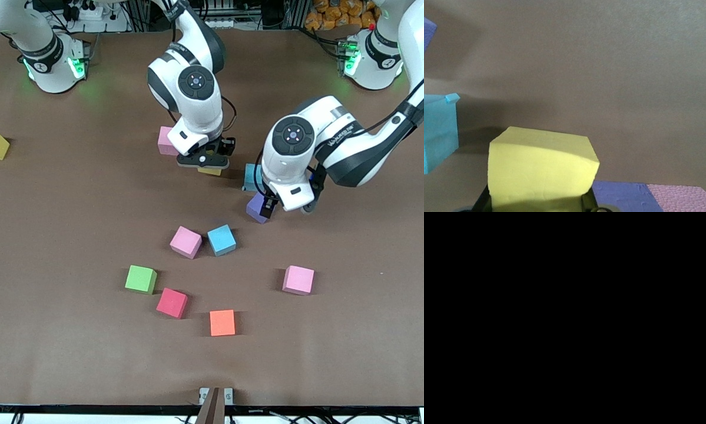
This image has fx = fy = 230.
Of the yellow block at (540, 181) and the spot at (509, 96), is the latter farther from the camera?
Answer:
Yes
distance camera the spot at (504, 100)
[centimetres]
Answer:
23.9
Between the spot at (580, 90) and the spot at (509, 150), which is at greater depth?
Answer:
spot at (580, 90)
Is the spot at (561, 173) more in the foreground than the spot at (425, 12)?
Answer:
Yes
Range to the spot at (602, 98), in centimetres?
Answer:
23.8
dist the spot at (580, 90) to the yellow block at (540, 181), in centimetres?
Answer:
12.5
